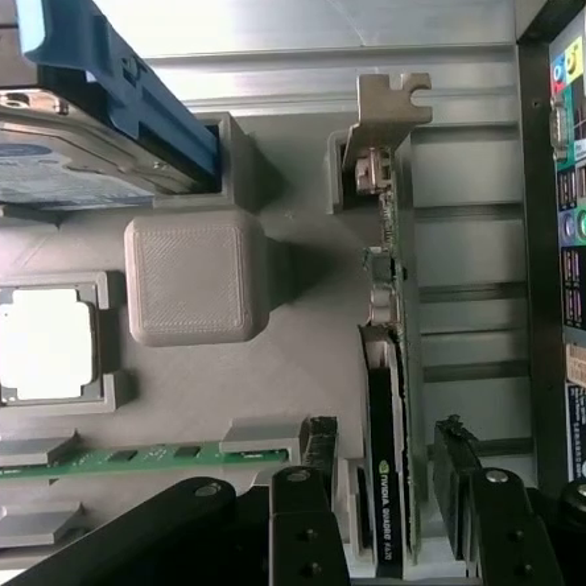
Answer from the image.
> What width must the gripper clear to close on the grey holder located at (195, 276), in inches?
Maybe 1.2 in.
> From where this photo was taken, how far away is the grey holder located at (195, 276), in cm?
It's 11.0 cm away.
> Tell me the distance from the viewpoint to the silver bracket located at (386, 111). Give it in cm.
Close to 13.1 cm.
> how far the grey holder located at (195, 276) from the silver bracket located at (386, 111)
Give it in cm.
I'd say 6.2 cm.
